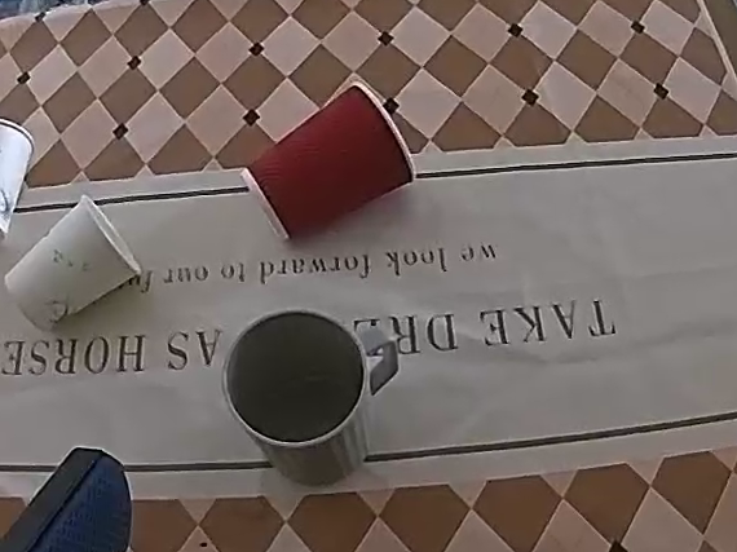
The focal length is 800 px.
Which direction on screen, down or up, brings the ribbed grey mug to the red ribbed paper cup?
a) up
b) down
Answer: a) up
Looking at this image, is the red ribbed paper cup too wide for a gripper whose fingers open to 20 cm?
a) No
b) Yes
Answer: a) No
